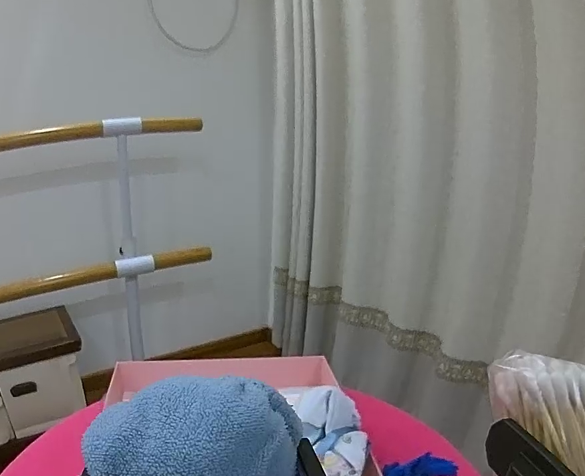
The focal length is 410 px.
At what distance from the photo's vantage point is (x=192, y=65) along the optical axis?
1334 millimetres

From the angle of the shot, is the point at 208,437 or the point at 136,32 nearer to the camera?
the point at 208,437

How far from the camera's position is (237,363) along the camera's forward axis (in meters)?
0.552

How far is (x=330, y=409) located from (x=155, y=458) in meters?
0.361

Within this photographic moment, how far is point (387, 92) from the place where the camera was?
46.66 inches

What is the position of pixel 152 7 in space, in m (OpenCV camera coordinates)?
(-0.393, -0.782, 1.186)

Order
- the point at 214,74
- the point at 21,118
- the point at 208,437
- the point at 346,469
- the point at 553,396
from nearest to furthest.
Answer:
the point at 208,437 → the point at 553,396 → the point at 346,469 → the point at 21,118 → the point at 214,74

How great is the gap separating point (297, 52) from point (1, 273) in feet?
3.805

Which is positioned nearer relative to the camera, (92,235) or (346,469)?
(346,469)

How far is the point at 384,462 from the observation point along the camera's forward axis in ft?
1.434

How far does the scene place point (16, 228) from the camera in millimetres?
1057

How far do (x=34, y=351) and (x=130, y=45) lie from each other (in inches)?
38.46

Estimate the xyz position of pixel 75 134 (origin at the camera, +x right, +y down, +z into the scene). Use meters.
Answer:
(-0.540, -0.300, 0.979)

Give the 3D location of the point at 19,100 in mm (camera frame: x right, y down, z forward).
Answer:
(-731, -448, 982)

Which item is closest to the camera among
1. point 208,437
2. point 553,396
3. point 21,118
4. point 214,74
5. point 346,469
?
point 208,437

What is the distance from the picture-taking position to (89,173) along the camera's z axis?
3.861 ft

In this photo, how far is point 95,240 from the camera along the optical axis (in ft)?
4.067

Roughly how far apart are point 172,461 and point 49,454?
1.434 ft

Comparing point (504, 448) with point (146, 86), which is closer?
point (504, 448)

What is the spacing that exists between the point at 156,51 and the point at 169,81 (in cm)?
11.5

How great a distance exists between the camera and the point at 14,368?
932 mm

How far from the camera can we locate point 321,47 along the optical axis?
4.012 ft

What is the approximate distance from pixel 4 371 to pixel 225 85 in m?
1.178
